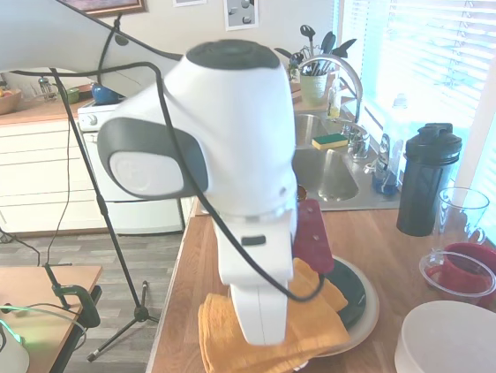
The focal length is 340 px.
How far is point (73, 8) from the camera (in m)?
0.36
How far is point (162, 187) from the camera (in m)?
0.29
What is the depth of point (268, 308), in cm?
30.2
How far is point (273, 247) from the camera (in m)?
0.30
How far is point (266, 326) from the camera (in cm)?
31.3
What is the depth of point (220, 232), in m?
0.32
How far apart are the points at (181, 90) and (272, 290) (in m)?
0.18
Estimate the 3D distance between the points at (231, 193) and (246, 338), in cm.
14.0
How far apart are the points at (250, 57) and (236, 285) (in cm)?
18.7
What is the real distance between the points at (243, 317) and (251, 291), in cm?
2.8
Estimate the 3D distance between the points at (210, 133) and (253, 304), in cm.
15.3
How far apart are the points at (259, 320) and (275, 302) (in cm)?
2.5
